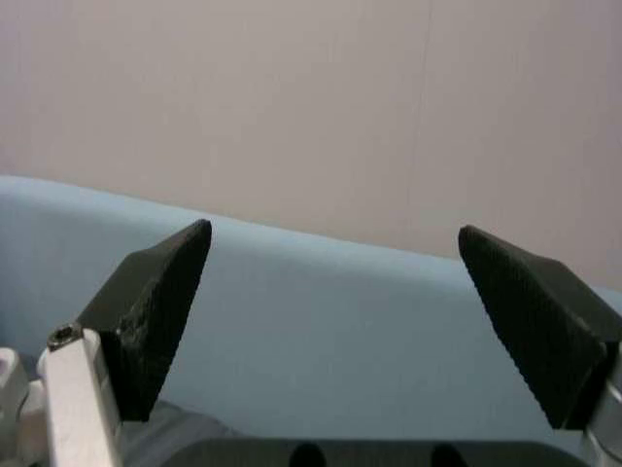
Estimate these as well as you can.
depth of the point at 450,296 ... 33.9cm.
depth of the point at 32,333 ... 47.2cm.
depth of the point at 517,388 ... 33.2cm.
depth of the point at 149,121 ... 87.4cm.
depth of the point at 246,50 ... 80.4cm.
